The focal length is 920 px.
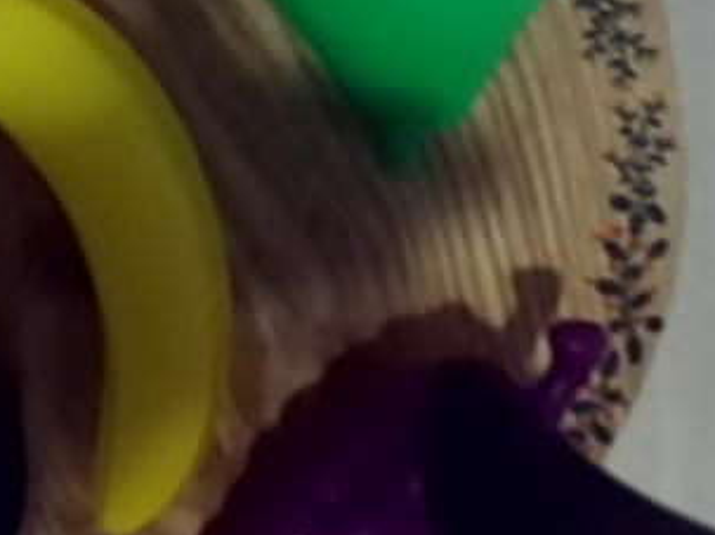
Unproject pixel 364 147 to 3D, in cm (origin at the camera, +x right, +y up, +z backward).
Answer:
(0.2, 3.0, -23.0)

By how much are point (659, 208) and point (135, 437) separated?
0.505 ft

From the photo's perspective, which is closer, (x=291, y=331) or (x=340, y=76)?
(x=340, y=76)

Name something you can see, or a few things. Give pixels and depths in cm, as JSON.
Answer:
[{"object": "banana", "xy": [93, 210], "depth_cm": 18.3}, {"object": "grapes", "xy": [343, 496], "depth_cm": 20.6}]

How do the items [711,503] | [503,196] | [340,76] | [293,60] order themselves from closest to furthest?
[340,76] → [293,60] → [503,196] → [711,503]

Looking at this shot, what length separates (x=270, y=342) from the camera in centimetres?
23.5

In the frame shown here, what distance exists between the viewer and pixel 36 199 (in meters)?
0.210

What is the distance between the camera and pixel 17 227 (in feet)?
0.688

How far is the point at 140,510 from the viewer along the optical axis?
20.7 centimetres

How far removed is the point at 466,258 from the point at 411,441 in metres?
0.059

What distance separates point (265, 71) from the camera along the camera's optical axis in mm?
219

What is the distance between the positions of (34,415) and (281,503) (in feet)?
0.220

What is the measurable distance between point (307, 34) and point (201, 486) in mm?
122

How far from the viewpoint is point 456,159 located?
0.237 metres

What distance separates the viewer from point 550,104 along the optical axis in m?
0.238

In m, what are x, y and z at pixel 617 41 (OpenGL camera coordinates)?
(0.071, 0.060, -0.236)

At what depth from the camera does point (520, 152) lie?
0.788ft

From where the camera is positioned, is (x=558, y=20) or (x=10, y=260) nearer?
(x=10, y=260)
